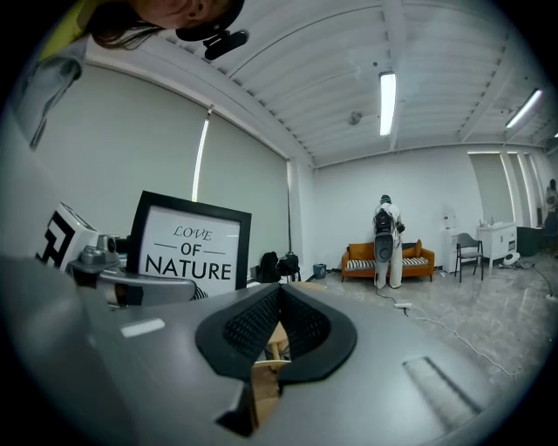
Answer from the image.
> Need depth of the person at pixel (384, 231) from the camera. I need it in feet.
around 5.8ft
> How much distance separates the camera from the spot at pixel (235, 256), in feet?
around 0.6ft
> Which of these is closer to the viewer: the spot at pixel (292, 210) or the spot at pixel (263, 232)?
the spot at pixel (263, 232)
> Hey, which is nearer the camera, the spot at pixel (355, 174) or the spot at pixel (274, 201)?
the spot at pixel (274, 201)
> Do you think the spot at pixel (384, 172) or the spot at pixel (382, 290) is closer to the camera?
the spot at pixel (382, 290)
> Report the point-to-point distance between the spot at pixel (235, 256) and the person at pixel (384, 231). I need it in feet.
around 7.7ft
